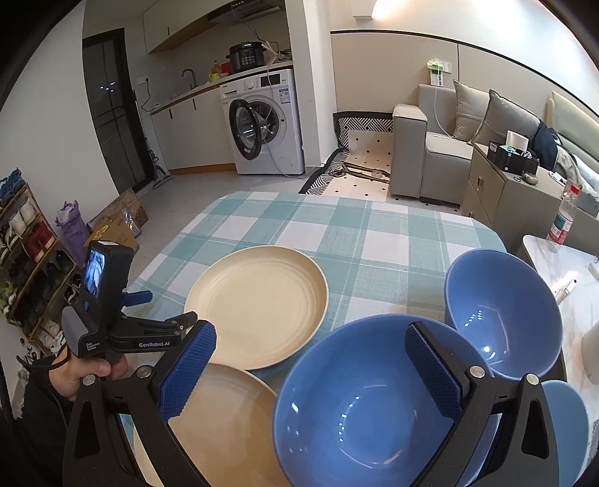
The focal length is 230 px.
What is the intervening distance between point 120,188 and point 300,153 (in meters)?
1.98

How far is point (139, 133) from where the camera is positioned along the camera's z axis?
1714 millimetres

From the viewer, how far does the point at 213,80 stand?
1.42 metres

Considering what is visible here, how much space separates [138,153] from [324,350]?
9.300 ft

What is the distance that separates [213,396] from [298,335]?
0.411 ft

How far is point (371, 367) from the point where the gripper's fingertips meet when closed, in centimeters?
10.4

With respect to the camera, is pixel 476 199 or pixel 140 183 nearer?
pixel 476 199

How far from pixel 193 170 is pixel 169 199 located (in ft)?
1.85

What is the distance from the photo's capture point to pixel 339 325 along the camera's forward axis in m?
0.28

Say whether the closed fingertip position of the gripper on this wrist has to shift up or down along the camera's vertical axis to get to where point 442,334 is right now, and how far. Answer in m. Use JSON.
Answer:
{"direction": "down", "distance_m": 0.026}

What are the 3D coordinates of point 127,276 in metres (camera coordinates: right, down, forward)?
(-0.181, 0.017, 0.174)

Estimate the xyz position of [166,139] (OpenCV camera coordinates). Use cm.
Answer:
(-162.3, -134.4, 194.5)

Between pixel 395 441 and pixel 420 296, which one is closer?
pixel 395 441

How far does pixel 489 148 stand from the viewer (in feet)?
1.84

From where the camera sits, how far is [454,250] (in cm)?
34.7

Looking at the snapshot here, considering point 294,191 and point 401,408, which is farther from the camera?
point 294,191

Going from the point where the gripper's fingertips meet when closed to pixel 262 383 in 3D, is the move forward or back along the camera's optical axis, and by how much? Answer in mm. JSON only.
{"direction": "forward", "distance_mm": 62}

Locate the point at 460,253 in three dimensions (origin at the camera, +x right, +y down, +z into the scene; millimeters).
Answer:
(264, -10, 341)

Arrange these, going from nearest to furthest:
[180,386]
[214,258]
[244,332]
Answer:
[180,386], [244,332], [214,258]

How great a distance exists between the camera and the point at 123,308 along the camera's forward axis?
1.042 ft

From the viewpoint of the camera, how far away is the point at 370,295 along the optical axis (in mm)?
304

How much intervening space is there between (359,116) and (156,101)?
89.34 inches

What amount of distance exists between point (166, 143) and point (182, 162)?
1.091 ft

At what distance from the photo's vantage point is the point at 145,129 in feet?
5.77

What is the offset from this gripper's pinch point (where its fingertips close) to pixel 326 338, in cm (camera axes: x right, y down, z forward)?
(1.2, 2.7, 4.5)

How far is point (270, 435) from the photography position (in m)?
0.17

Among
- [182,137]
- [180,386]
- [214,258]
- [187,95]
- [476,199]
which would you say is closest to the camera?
[180,386]
